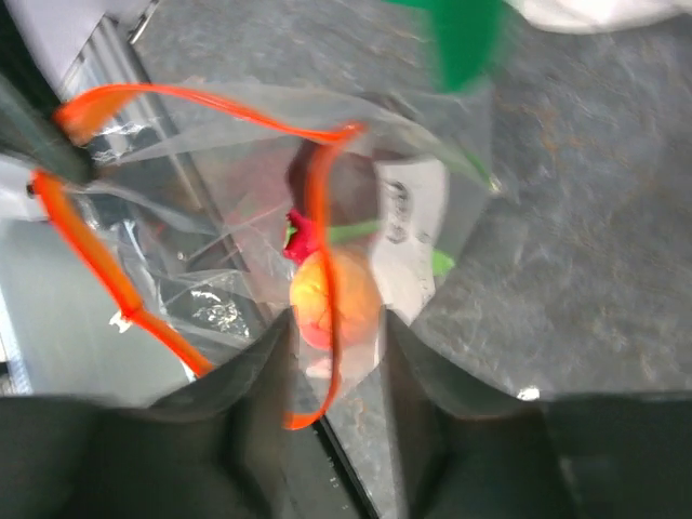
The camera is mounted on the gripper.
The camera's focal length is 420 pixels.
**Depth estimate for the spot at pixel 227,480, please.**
2.5 in

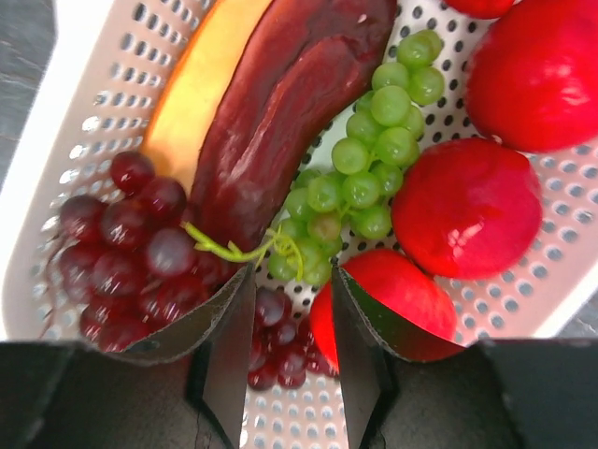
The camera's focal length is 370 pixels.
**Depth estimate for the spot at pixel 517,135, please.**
7.2 in

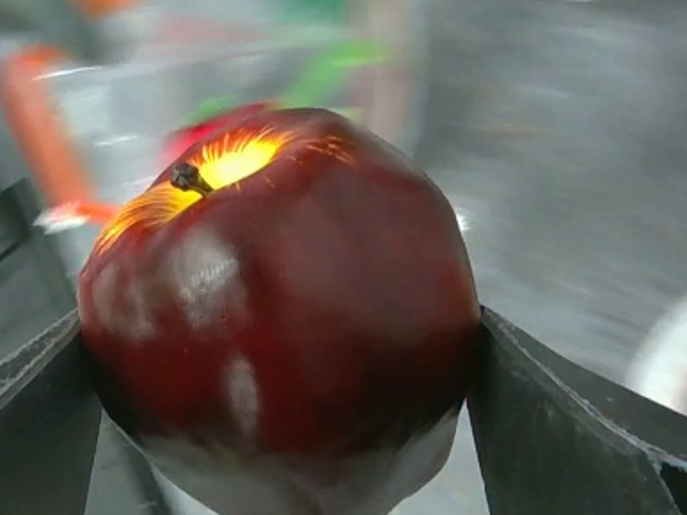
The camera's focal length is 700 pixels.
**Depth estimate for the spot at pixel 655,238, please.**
15.0 in

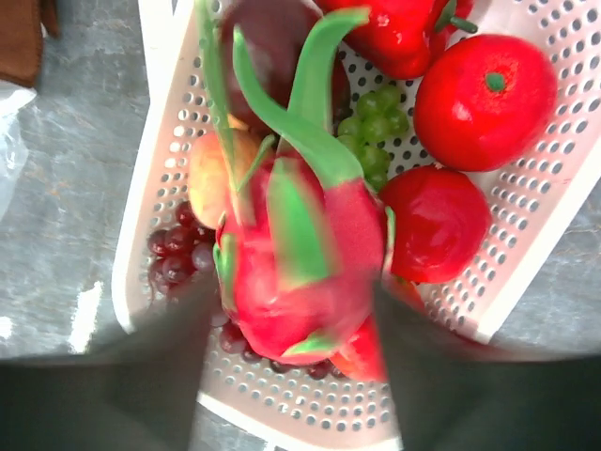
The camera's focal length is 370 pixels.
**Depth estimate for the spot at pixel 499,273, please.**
8.4 in

